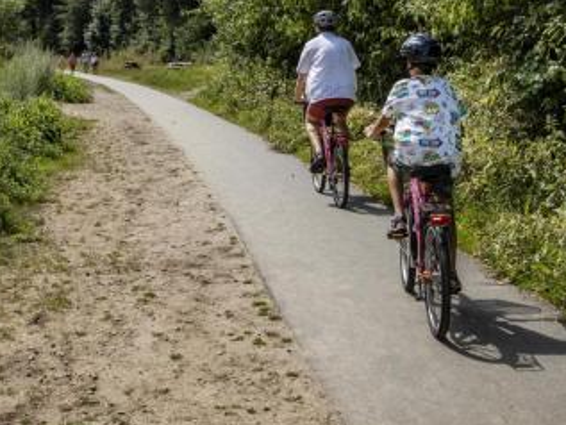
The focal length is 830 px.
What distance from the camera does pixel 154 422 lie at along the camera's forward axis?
14.8ft

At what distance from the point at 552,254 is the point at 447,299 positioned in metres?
1.60

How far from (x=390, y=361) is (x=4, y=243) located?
438 cm

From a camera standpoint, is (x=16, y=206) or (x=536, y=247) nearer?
(x=536, y=247)

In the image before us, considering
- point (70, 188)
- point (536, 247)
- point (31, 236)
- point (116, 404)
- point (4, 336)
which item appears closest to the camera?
point (116, 404)

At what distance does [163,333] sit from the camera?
5844 millimetres

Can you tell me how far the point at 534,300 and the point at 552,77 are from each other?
105 inches

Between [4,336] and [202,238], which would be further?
[202,238]

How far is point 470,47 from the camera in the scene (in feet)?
38.1

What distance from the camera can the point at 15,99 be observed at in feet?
56.2

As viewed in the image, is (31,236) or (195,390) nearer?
(195,390)

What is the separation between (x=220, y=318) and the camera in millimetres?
6089

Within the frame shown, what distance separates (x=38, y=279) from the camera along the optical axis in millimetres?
7020

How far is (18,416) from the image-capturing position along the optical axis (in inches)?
180

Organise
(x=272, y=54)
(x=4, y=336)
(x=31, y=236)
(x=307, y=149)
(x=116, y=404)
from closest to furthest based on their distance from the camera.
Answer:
(x=116, y=404) → (x=4, y=336) → (x=31, y=236) → (x=307, y=149) → (x=272, y=54)

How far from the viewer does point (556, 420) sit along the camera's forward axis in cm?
452

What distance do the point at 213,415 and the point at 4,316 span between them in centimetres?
229

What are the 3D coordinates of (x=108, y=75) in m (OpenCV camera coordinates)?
(-10.87, -8.48, 50.72)

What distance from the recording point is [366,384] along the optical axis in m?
4.94

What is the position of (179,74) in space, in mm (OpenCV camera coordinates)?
(-4725, -6314, 37493)

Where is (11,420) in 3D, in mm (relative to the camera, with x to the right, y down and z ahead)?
(-1493, 1145, 4522)

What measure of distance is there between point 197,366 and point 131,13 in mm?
72487

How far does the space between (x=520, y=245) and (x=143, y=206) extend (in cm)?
460
